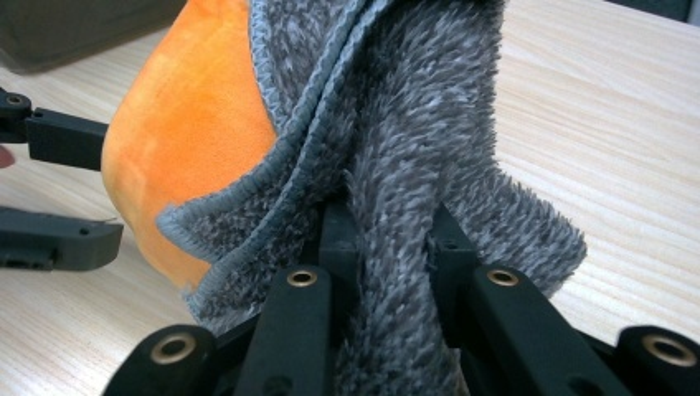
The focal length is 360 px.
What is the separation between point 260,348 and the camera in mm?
53

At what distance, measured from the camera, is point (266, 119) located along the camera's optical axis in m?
0.093

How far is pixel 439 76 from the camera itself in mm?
85

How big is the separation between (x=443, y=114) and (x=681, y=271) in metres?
0.216

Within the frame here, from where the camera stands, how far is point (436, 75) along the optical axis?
8.5 centimetres

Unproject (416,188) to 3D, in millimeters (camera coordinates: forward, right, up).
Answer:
(81, 15, 2)

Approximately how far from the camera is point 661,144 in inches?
9.89

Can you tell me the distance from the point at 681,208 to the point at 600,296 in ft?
0.299

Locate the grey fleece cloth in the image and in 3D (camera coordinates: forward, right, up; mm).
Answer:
(397, 165), at (82, 11, 7)

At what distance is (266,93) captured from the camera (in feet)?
0.297

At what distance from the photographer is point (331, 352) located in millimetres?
55

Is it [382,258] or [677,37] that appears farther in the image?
[677,37]

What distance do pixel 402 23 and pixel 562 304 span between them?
0.178 meters

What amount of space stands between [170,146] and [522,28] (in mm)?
322

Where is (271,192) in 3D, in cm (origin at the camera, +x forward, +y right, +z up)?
(8.9, -1.9, 0.1)

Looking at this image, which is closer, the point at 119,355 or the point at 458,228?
the point at 458,228

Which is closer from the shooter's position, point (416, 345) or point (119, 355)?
point (416, 345)

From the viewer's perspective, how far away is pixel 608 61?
0.294 m
